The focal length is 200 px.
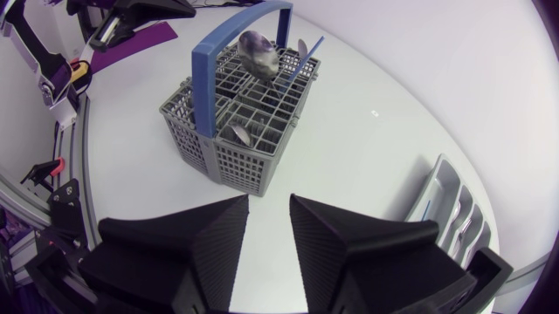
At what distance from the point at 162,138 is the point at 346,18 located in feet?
2.452

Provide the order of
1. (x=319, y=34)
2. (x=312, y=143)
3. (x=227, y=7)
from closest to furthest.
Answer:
(x=312, y=143) < (x=319, y=34) < (x=227, y=7)

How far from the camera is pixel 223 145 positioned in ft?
0.623

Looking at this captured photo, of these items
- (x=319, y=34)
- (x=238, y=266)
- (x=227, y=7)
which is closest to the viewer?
(x=238, y=266)

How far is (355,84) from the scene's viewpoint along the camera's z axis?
49.7 cm

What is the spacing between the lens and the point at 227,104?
8.49 inches

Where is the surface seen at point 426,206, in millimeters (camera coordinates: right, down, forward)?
(318, 122, 302)

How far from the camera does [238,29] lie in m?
0.143

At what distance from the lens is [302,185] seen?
305 mm

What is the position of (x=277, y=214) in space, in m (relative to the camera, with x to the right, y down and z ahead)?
(0.008, 0.096, 0.274)

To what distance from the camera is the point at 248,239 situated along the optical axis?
0.811 ft

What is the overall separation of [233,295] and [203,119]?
21.8 centimetres

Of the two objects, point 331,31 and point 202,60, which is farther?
point 331,31

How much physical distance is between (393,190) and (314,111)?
229mm

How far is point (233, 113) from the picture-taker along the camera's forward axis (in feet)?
0.684

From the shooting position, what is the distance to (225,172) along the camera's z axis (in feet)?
0.800

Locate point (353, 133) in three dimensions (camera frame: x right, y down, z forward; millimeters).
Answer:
(169, -29, 386)

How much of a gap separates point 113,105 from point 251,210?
398 millimetres

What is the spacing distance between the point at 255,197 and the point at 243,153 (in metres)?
0.114

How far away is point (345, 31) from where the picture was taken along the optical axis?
0.653m

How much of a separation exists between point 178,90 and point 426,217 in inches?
18.76

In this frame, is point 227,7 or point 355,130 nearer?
point 355,130

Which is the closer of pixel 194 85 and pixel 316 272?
pixel 316 272
